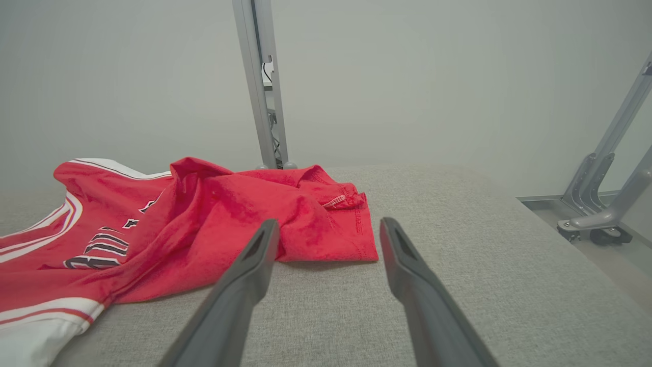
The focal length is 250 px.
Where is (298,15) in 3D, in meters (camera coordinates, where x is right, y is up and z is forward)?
(-0.056, 0.389, 0.510)

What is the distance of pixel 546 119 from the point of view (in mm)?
660

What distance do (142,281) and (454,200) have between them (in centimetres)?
34.4

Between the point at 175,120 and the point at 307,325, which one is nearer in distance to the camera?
the point at 307,325

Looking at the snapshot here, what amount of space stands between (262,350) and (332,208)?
15.9 cm

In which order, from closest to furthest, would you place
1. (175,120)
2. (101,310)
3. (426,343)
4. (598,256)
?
(426,343) < (101,310) < (175,120) < (598,256)

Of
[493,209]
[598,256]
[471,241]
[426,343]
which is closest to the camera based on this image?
[426,343]

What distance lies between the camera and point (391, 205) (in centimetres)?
30.7

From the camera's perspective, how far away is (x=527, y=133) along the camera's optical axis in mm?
680

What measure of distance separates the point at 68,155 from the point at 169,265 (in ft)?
2.21

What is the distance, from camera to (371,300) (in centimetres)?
19.7

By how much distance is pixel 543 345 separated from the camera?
6.78 inches

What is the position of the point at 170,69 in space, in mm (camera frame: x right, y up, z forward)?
(-336, 293, 535)

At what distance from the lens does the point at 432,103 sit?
62.3 cm

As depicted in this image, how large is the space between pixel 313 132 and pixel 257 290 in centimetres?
60.6

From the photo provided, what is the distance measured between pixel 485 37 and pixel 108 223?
0.77 meters

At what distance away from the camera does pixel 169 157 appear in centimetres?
63.8

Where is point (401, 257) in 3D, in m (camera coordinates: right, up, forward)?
(0.026, -0.018, 0.086)

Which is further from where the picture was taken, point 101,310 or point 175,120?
point 175,120

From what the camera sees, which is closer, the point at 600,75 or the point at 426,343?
the point at 426,343

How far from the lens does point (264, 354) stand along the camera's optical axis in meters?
0.17

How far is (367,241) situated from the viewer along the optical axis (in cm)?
24.2

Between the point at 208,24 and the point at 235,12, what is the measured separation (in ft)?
0.19
